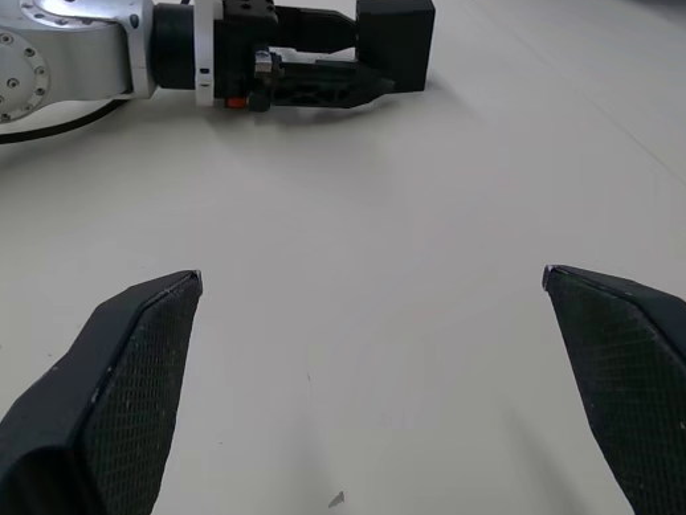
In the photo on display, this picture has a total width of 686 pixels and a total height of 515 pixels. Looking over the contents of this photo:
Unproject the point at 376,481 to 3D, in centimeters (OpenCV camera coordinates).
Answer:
(1.1, 7.7, 18.3)

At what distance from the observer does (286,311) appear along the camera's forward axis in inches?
8.95

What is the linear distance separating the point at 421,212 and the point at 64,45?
7.97 inches

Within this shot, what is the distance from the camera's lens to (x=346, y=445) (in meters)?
0.192

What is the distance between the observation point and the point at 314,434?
7.65 inches

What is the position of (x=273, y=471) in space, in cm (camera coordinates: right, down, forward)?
(-2.5, 7.5, 18.5)

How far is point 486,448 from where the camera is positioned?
0.186m

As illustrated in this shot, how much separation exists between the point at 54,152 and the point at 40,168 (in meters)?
0.014

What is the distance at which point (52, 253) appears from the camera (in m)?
0.246

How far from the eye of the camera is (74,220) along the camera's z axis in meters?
0.260

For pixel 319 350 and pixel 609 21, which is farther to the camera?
pixel 609 21

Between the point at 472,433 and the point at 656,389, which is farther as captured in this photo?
the point at 472,433

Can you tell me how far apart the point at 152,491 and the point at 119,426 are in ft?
0.059

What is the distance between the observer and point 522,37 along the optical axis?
0.382 meters

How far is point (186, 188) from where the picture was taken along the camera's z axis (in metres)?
0.274

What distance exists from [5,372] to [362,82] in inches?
9.04

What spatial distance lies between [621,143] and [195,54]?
0.248 m

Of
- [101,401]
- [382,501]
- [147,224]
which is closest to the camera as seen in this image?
[101,401]

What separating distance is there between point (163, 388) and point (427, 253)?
0.593 ft

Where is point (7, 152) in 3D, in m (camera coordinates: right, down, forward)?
(-0.194, -0.061, 0.290)

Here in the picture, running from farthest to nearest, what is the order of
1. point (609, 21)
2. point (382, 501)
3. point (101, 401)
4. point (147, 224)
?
point (609, 21) → point (147, 224) → point (382, 501) → point (101, 401)

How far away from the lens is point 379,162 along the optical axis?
29.0 centimetres
